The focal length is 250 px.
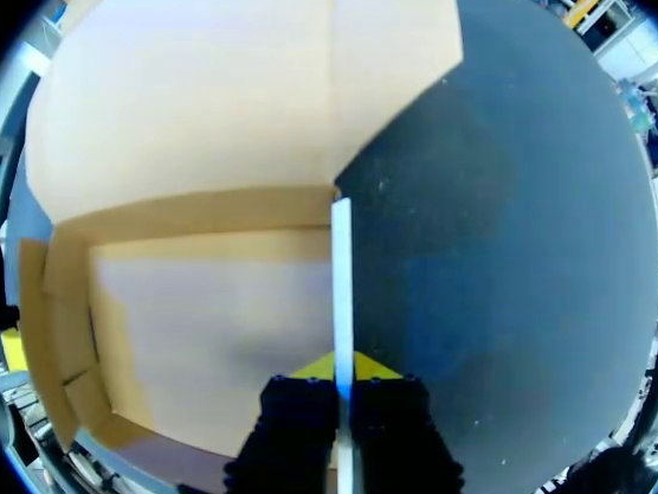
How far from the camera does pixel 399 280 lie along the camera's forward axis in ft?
0.362

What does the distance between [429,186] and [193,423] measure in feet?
0.627

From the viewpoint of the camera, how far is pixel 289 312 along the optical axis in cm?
11.0

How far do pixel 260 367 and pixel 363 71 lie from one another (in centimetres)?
17.4

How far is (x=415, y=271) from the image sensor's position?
110mm

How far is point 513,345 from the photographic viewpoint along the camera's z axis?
0.340 ft

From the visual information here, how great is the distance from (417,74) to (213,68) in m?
0.138

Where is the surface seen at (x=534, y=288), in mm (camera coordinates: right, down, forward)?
(119, 23, 106)

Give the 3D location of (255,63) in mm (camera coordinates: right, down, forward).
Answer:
(-50, -122, 126)

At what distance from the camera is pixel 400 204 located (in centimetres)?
11.4

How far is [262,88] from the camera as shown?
123mm

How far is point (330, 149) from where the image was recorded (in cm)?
11.7

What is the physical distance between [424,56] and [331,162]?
10.9cm

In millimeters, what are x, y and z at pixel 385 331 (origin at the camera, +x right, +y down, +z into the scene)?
(26, 39, 108)

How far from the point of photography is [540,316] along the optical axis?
0.341 ft

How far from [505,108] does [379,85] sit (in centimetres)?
9.1

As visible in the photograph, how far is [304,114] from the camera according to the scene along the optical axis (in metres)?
0.120
